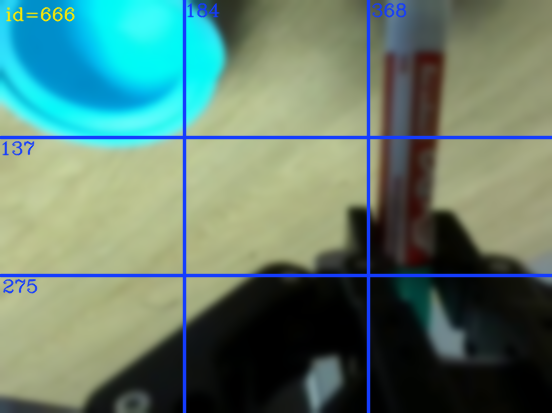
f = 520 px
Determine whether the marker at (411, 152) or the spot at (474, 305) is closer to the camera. The spot at (474, 305) is closer to the camera.
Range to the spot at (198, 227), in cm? The spot at (198, 227) sits about 42 centimetres away.
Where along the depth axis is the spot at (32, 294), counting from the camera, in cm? Estimated at 46 centimetres.
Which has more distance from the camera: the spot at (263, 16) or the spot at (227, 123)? Looks like the spot at (227, 123).
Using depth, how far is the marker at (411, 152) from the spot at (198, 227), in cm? Somewhere around 30 centimetres.
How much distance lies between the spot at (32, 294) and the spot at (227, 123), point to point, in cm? Around 25 centimetres.
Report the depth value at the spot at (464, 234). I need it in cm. Somewhere near 15 centimetres.
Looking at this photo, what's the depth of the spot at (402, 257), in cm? About 15 centimetres.
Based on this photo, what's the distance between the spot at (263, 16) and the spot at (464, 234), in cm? approx 19 centimetres
